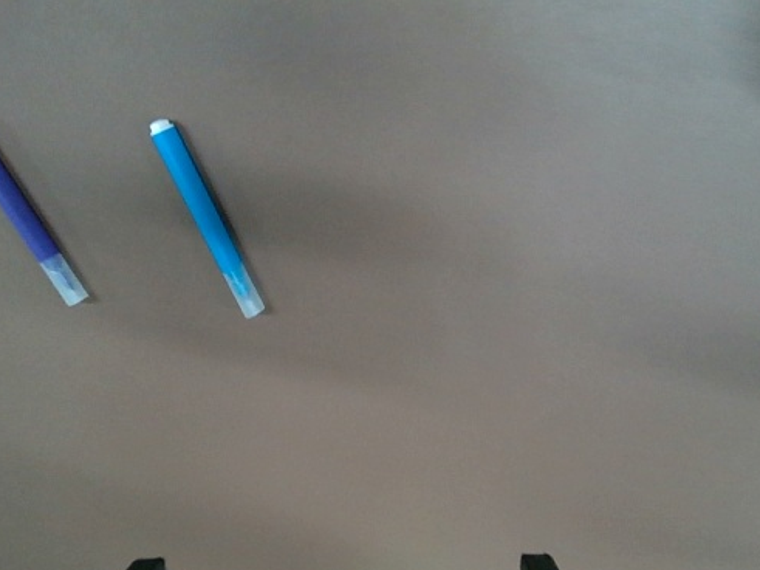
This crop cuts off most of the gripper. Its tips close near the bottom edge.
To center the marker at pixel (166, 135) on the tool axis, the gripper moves 115 mm to the left and 161 mm up.
